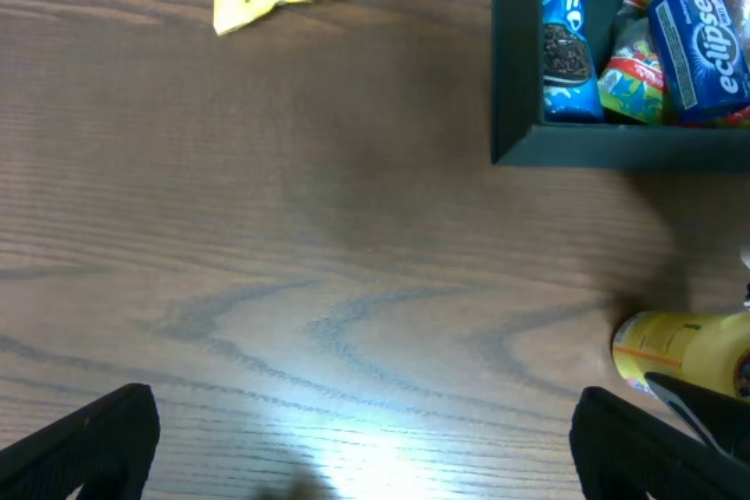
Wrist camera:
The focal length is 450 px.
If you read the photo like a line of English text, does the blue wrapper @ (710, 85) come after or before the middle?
After.
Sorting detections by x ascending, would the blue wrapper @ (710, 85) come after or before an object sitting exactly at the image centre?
After.
